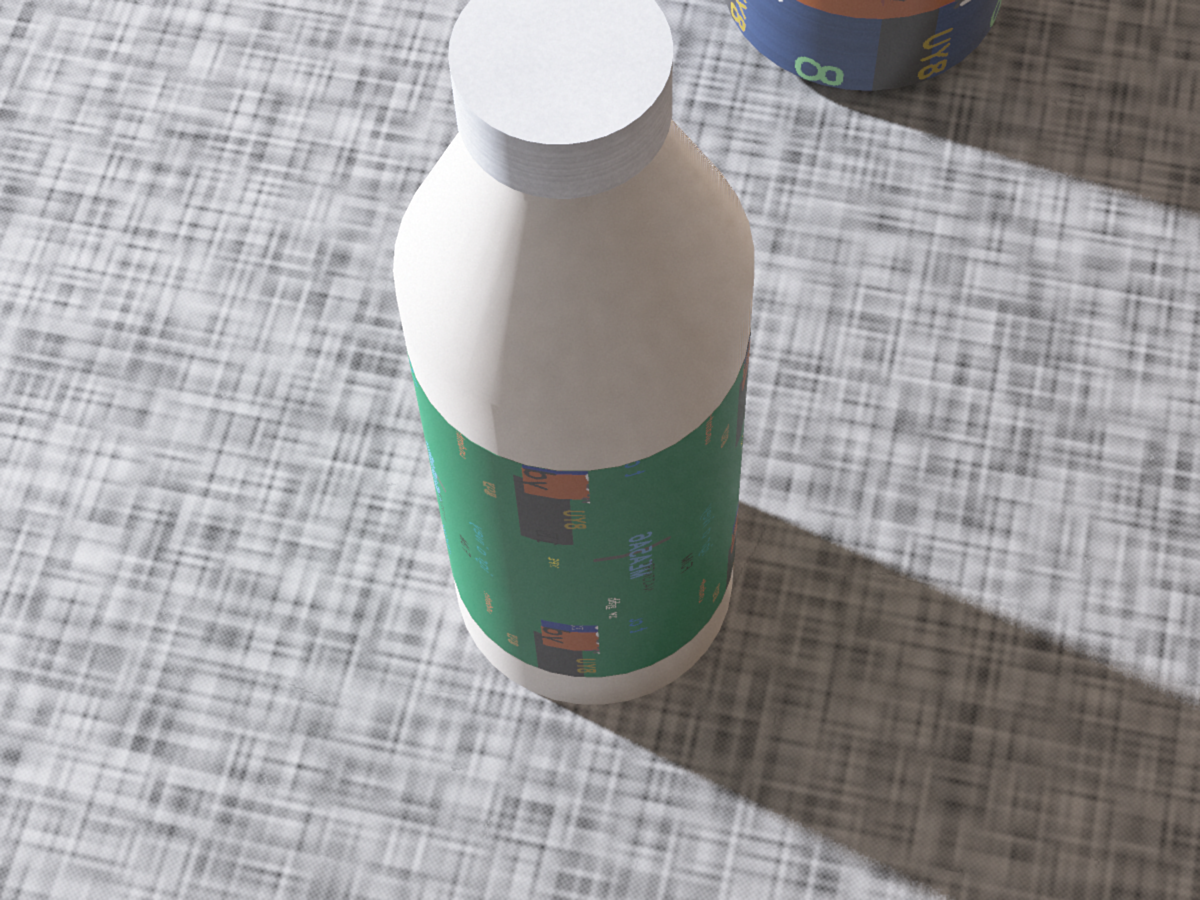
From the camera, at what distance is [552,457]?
34.9cm

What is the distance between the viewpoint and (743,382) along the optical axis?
0.367m

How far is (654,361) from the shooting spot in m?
0.333

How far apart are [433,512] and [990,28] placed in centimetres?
16.8

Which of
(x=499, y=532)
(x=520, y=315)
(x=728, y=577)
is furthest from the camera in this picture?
(x=728, y=577)

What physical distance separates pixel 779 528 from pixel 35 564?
15.2 centimetres

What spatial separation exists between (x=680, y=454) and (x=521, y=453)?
26 mm

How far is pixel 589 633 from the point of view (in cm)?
41.2

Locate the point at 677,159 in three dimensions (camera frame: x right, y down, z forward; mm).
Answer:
(11, -41, 323)

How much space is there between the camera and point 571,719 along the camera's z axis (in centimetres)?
44.4

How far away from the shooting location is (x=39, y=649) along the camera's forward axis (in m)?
0.453

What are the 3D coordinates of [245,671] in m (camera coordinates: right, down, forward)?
(-0.070, 0.044, 0.450)

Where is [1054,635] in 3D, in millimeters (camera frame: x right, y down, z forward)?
(90, 37, 449)

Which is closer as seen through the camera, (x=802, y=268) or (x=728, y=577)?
(x=728, y=577)

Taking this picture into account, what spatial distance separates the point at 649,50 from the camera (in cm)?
30.2

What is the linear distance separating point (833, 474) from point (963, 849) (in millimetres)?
82

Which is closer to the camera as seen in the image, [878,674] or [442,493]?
[442,493]

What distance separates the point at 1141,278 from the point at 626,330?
0.195 metres

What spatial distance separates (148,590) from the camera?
18.03 inches

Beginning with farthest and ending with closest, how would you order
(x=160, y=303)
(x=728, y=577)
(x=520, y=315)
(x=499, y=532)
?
(x=160, y=303)
(x=728, y=577)
(x=499, y=532)
(x=520, y=315)

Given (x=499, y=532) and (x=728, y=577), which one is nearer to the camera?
(x=499, y=532)

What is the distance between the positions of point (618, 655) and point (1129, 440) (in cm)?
12.2

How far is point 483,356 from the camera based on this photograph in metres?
0.334
